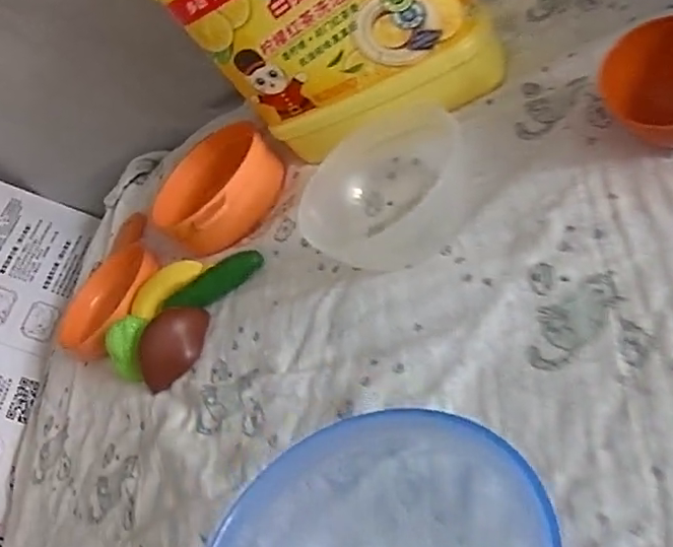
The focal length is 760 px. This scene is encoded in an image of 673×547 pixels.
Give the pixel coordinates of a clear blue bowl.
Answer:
[380, 522]

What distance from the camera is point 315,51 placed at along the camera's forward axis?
0.41 meters

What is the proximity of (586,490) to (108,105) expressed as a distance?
1.895 ft

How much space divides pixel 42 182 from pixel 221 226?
38.9cm

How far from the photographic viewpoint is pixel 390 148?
0.41 meters

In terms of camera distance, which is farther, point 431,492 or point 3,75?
point 3,75

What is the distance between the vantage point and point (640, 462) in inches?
9.27

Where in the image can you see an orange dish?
(106, 304)

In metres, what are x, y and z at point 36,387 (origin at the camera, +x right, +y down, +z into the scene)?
(-0.268, 0.087, 0.625)

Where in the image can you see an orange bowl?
[218, 187]

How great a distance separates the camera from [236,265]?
45.0cm

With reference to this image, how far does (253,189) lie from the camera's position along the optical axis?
473 millimetres

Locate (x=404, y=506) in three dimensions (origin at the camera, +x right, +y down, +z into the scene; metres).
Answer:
(0.015, 0.054, 0.171)

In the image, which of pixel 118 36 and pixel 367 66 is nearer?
pixel 367 66

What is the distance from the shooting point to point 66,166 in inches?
29.12

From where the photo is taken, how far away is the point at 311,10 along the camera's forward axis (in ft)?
1.29

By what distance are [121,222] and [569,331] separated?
1.429ft

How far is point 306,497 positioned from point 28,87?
0.62 metres

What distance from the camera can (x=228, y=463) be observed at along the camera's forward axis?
0.37 m

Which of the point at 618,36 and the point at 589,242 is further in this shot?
the point at 618,36
